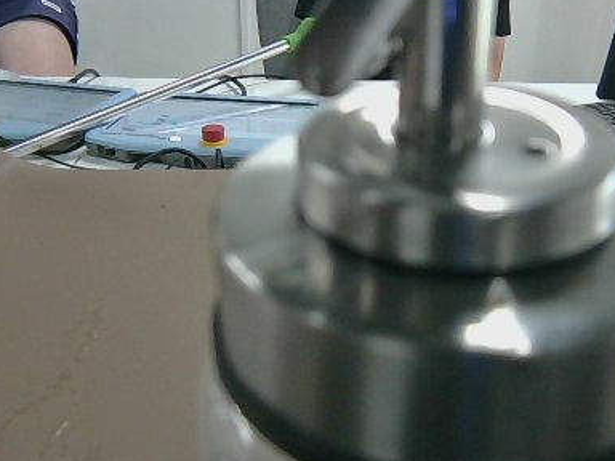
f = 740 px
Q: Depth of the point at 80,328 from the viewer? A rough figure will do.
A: About 44 centimetres.
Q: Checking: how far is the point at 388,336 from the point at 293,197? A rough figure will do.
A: About 6 centimetres.
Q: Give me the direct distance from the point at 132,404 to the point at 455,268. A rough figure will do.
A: About 24 centimetres.
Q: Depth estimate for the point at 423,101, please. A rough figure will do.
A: About 20 centimetres.
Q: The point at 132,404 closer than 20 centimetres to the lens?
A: No.
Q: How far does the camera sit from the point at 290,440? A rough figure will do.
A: About 21 centimetres.
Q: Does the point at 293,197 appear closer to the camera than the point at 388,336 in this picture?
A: No.
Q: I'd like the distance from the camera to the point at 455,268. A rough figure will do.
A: About 19 centimetres.
